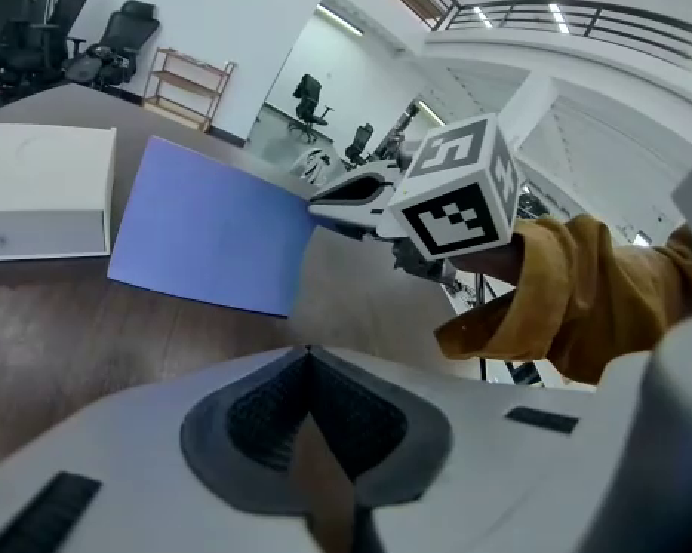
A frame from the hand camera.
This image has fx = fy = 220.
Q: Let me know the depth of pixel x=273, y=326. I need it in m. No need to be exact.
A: Approximately 0.26 m.
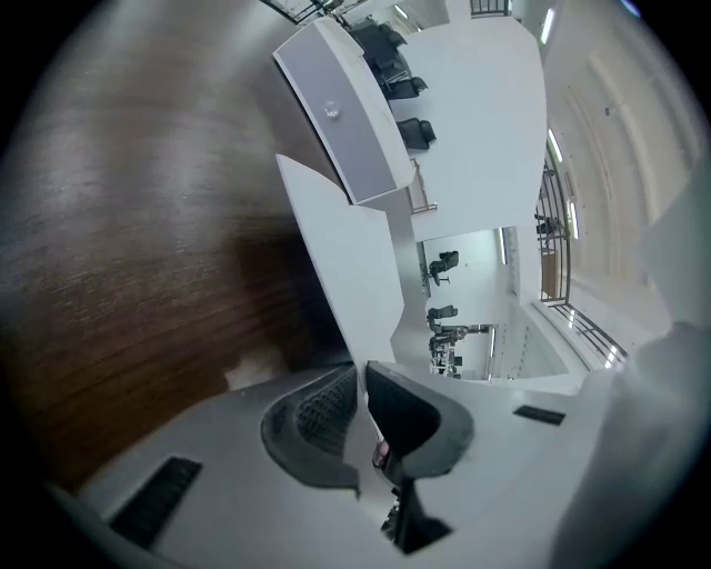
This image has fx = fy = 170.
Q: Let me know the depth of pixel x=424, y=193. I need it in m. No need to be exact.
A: Approximately 2.09 m.
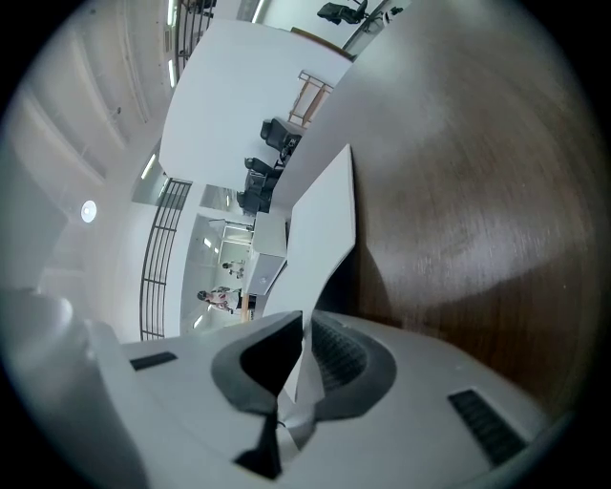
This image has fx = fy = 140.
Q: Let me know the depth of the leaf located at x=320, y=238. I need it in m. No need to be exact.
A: Approximately 0.18 m.
